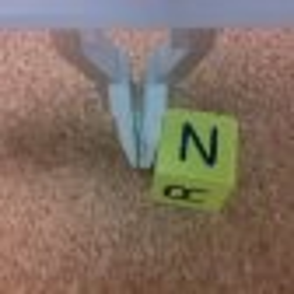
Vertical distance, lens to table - 0.170 m
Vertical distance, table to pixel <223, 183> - 0.033 m
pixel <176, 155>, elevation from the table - 0.036 m
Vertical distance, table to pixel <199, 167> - 0.035 m
